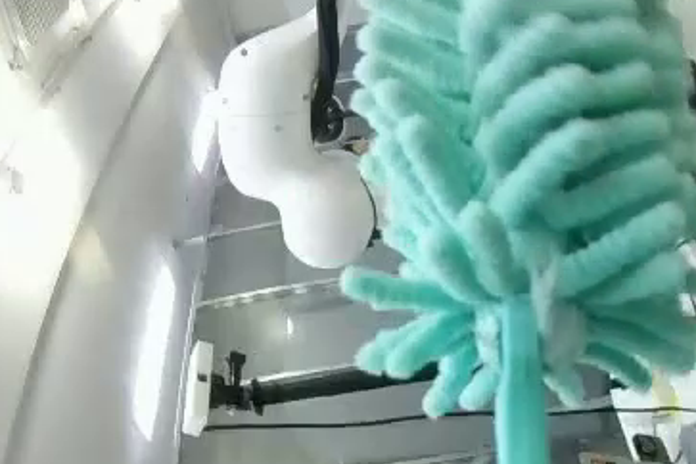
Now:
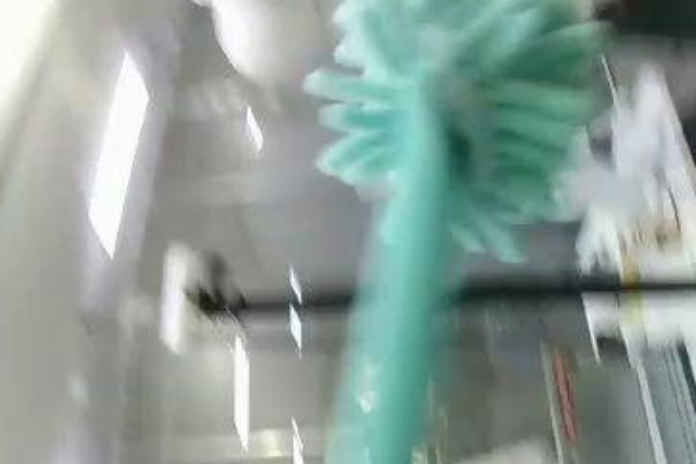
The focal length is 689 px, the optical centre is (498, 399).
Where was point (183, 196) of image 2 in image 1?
hidden
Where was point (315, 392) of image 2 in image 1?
out of view
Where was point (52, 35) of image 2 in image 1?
[77, 225]
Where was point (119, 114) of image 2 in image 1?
[148, 305]
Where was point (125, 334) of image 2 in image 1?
out of view
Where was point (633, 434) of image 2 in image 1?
out of view
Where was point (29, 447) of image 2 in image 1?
out of view
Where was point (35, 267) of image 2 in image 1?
[75, 451]
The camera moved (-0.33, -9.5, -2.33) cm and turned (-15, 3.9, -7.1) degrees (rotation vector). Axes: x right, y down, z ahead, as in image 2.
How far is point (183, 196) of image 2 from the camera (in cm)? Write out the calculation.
Same point in image 1: hidden, so can't triangulate
Depth by eye ≈ 293.8 cm
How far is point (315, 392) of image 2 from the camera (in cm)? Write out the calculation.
Same point in image 1: out of view, so can't triangulate
Depth by eye ≈ 278.5 cm
